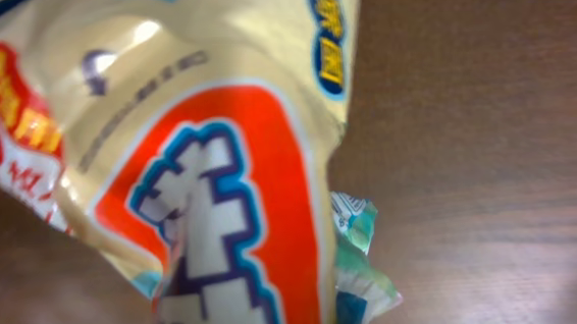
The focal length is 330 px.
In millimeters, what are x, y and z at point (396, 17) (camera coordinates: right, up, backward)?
(57, 77, -180)

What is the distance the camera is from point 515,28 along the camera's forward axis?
0.18 metres

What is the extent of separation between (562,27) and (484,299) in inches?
6.14

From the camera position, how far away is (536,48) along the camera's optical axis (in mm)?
182

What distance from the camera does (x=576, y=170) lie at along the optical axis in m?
0.19

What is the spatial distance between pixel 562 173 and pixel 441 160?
0.223 feet

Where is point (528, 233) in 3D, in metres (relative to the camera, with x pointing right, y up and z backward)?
(0.137, -0.041, -0.191)

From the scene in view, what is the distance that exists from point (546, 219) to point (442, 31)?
12.2cm

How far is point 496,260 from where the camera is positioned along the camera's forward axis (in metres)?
0.19

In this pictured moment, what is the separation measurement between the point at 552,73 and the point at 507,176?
6.0cm

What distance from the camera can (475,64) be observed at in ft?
0.60

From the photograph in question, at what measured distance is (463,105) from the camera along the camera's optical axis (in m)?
0.18

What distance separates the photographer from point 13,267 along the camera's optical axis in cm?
19.2

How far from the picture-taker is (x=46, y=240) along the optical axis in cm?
19.0

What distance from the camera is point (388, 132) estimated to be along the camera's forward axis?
0.609 ft

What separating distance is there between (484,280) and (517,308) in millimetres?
27

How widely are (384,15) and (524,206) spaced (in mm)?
133

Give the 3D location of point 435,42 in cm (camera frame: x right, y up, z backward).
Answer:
(7.9, 6.4, -18.1)
